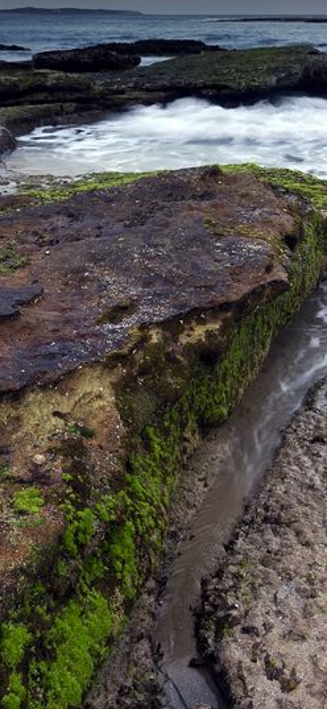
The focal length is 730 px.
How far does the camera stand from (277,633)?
3.45m

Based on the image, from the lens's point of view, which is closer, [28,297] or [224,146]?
[28,297]

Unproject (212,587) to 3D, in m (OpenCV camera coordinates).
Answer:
(0.24, 1.11, 3.74)

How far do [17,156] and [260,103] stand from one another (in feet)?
37.5

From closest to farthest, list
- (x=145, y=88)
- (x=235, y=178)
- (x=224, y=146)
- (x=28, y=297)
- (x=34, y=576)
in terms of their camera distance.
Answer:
1. (x=34, y=576)
2. (x=28, y=297)
3. (x=235, y=178)
4. (x=224, y=146)
5. (x=145, y=88)

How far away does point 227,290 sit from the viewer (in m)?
4.82

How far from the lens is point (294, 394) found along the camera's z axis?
17.8ft

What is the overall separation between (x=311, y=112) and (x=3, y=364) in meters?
18.4

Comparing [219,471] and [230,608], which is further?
[219,471]

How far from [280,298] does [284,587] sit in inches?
96.2

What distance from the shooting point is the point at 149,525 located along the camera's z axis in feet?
12.1

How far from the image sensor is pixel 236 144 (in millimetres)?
15919

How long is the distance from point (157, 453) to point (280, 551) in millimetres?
806

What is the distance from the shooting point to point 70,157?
44.5ft

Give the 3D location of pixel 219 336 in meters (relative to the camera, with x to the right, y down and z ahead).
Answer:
(0.35, -0.13, 4.58)

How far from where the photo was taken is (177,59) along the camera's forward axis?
2693cm

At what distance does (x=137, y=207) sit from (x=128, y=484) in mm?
3279

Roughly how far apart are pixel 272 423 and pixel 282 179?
3355 millimetres

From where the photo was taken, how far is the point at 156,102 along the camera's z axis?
20852 mm

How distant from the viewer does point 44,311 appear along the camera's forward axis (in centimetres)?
440

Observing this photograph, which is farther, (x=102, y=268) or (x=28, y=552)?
(x=102, y=268)

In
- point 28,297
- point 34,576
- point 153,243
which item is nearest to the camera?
point 34,576

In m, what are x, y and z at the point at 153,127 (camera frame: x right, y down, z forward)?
(-0.25, -5.71, 17.68)
